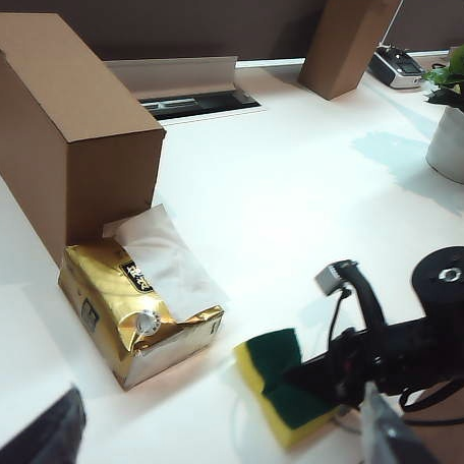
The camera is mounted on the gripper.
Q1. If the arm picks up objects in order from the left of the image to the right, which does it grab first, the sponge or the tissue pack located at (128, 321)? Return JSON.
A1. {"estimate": "the tissue pack"}

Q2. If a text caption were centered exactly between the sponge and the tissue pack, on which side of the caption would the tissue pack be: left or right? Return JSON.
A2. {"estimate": "left"}

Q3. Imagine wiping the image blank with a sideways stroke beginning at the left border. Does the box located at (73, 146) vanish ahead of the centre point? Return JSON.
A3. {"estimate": "yes"}

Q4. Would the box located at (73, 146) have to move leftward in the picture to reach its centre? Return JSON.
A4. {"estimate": "no"}

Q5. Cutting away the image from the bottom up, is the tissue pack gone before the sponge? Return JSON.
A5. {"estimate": "no"}

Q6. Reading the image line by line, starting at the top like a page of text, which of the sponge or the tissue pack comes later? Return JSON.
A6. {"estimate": "the sponge"}

